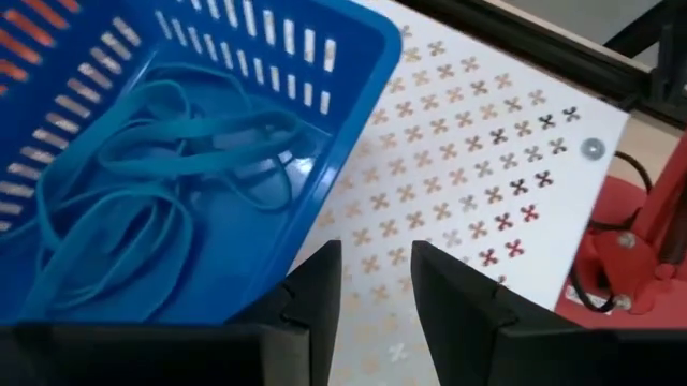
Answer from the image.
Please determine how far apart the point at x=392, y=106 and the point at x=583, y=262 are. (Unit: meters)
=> 0.184 meters
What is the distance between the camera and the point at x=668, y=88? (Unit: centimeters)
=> 28.1 centimeters
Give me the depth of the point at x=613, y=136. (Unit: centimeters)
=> 15.0 centimeters
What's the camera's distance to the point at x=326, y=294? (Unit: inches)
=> 3.0 inches
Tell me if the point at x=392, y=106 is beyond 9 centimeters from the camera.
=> Yes
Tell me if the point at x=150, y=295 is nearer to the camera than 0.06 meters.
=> No
